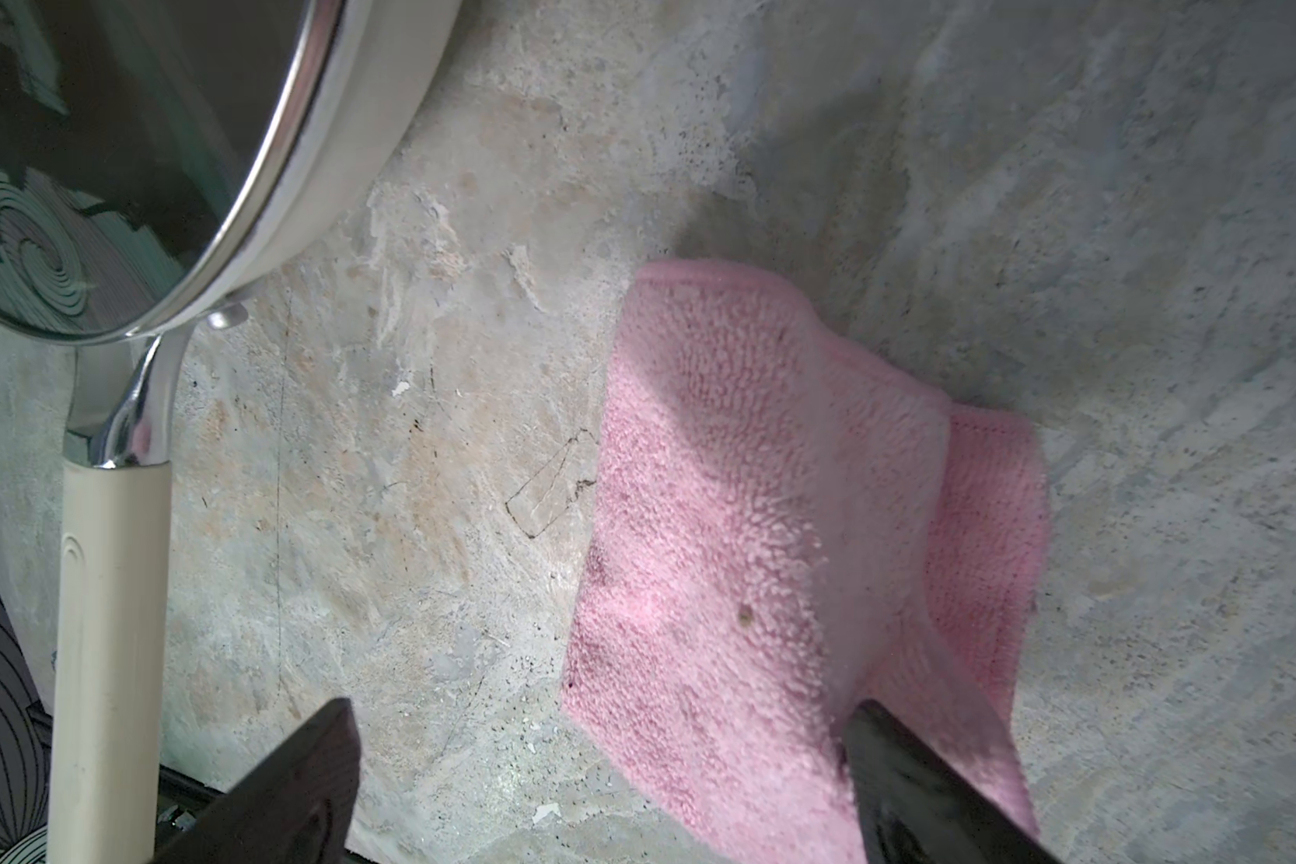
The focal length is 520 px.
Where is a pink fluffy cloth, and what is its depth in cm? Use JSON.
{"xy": [753, 408], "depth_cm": 10.9}
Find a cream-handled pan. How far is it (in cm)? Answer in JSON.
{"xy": [106, 139], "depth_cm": 12.9}
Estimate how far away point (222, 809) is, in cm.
6.5
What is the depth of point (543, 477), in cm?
21.2
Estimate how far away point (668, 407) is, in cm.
11.7
